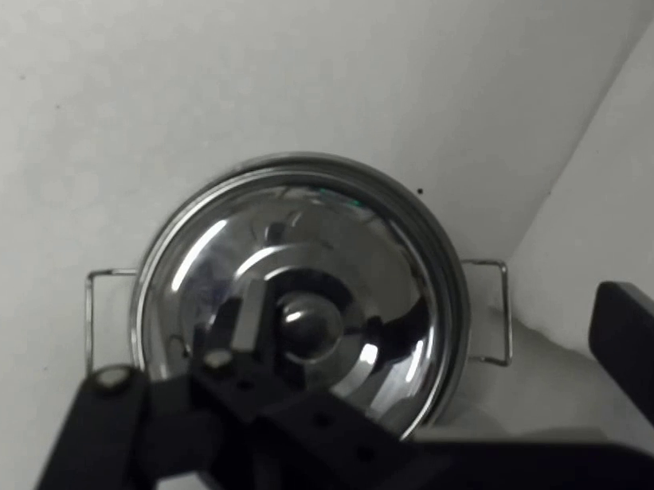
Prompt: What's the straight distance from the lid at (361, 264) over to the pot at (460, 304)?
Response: 1.3 inches

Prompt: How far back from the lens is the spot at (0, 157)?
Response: 7.8 inches

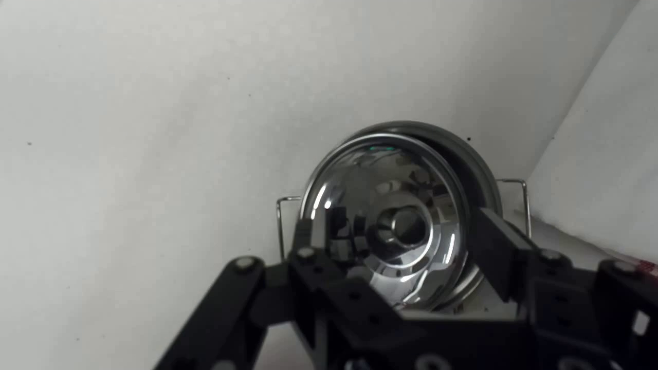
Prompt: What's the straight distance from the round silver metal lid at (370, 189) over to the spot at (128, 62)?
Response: 6.1 inches

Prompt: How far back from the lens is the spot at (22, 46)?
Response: 8.4 inches

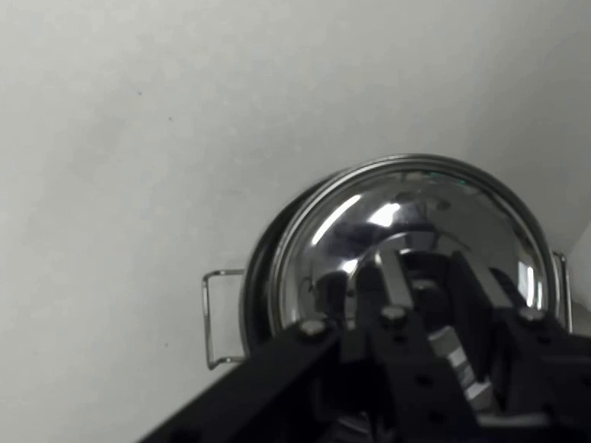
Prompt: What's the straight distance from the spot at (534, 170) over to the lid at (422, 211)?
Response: 2.3 inches

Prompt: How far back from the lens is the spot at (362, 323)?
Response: 5.1 inches

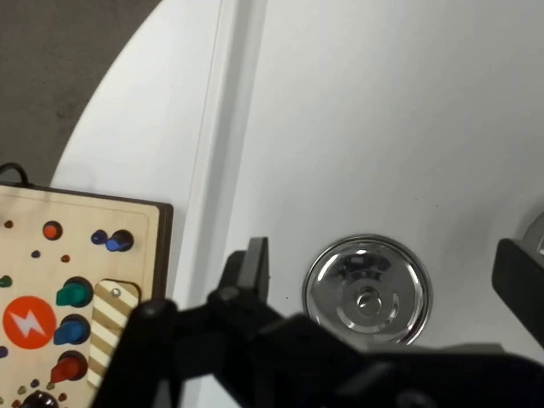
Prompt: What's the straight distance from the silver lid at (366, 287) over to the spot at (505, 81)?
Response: 6.9 inches

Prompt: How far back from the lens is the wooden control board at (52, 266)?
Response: 12.7 inches

